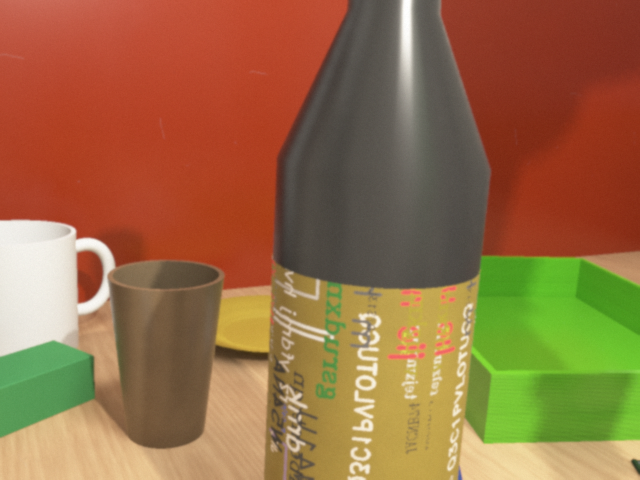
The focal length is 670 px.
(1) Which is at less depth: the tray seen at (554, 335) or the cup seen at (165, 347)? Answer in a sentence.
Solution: The cup is closer.
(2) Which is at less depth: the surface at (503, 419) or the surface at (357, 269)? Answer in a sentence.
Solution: The surface at (357, 269) is closer.
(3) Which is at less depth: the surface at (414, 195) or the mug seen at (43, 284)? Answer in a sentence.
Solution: The surface at (414, 195) is closer.
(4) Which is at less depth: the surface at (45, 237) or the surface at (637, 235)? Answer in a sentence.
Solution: The surface at (45, 237) is closer.
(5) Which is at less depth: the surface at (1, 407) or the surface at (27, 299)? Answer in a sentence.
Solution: The surface at (1, 407) is closer.
